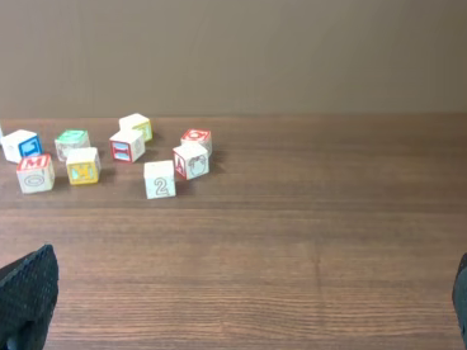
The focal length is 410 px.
If this image were mirrored left-to-right, would the yellow-faced cube near x=84, y=156 then be to the right or left of the pale soccer-ball cube near x=160, y=179?

right

Suppose the picture is rotated 180 degrees. Which side of the gripper would the yellow-faced cube near x=84, y=156 then be on, right or left?

right

After a top-bottom mirror of this image, would the pale soccer-ball cube near x=160, y=179 sit in the left or right half?

left

